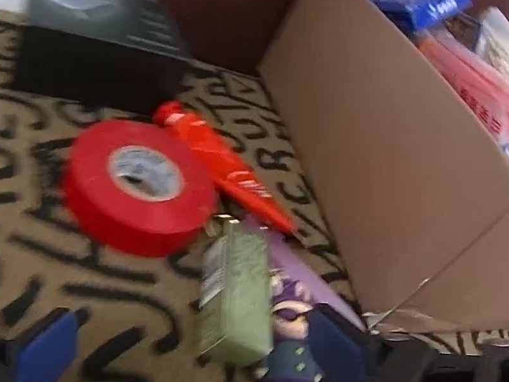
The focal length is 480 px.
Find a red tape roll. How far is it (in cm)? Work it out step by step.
Pixel: (138, 191)
Opposite edges: (68, 163), (211, 214)
Span in pixels = √((211 − 68)² + (214 − 163)²) = 152 px
True span ≈ 7.0 cm
Depth = focal length × true span / span in pixels = 480 × 7.0 / 152 = 22.1 cm
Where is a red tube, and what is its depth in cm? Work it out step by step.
Pixel: (227, 168)
Opposite edges: (163, 104), (287, 233)
Span in pixels = √((287 − 163)² + (233 − 104)²) = 179 px
True span ≈ 10.2 cm
Depth = focal length × true span / span in pixels = 480 × 10.2 / 179 = 27.4 cm
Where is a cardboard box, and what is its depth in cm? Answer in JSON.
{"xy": [443, 234], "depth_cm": 20.8}
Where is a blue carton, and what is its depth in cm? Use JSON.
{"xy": [415, 4], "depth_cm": 24.9}
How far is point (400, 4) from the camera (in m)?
0.259
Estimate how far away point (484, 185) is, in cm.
18.9
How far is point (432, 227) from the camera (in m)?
0.216
